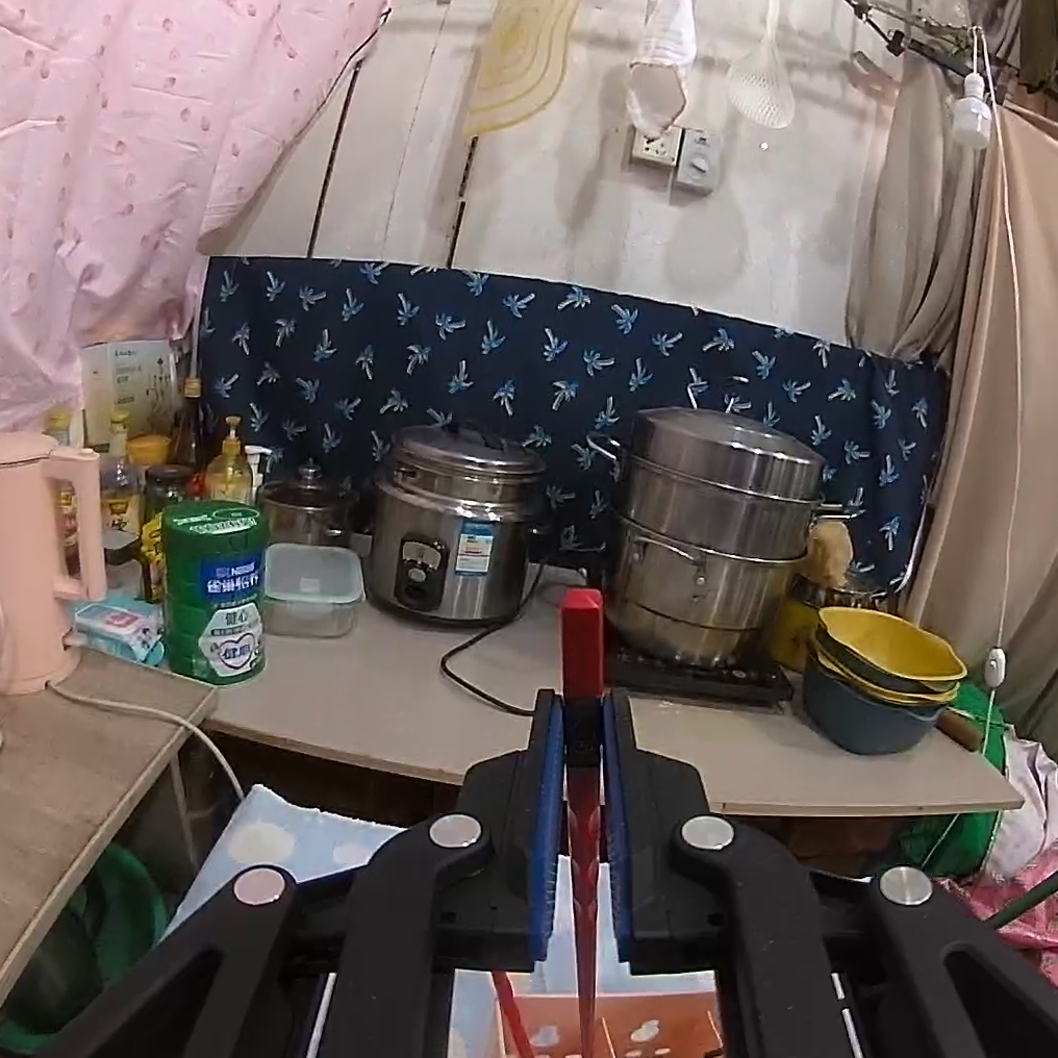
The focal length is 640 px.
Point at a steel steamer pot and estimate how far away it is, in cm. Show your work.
Location: (715, 505)
Endpoints: (657, 655), (748, 420)
Size in pixels = √((748 − 657)² + (655 − 420)²) = 252 px
Actual size ≈ 33.3 cm
Depth = focal length × actual size / size in pixels = 640 × 33.3 / 252 = 84.6 cm
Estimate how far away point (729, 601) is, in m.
0.818
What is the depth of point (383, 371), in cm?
106.4
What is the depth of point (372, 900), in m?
0.063
